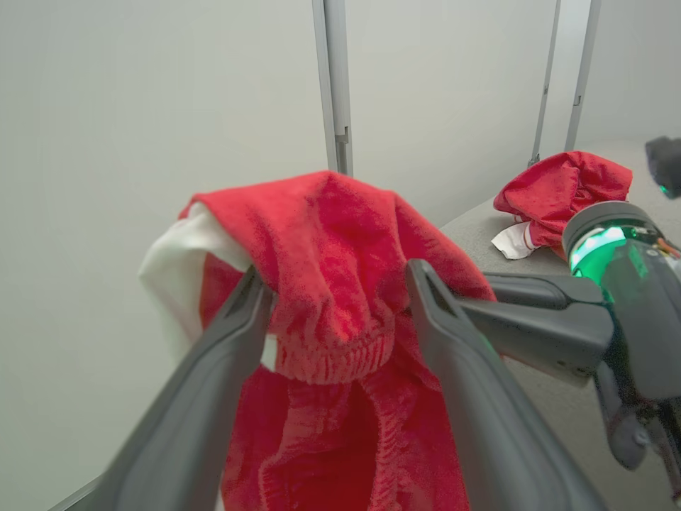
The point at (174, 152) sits 49 cm from the camera.
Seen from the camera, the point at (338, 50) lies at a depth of 63 cm.
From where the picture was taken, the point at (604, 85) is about 121 cm away.
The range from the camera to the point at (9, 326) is 42 cm.
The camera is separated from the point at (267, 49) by 54 cm.
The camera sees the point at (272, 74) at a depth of 56 cm.
